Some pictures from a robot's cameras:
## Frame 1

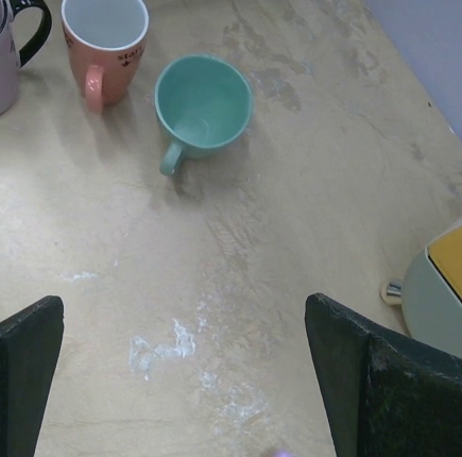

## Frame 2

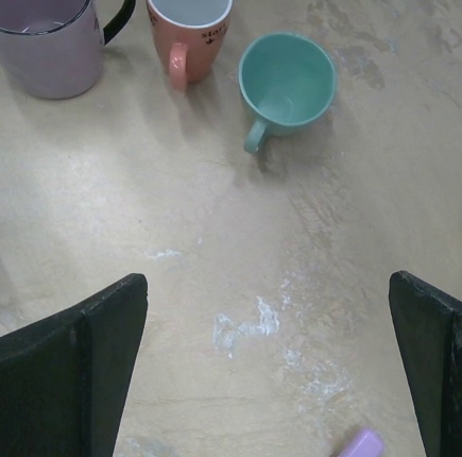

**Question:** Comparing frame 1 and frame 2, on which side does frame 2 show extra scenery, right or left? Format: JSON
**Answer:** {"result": "left"}

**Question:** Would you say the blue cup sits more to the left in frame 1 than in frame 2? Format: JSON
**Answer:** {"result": "yes"}

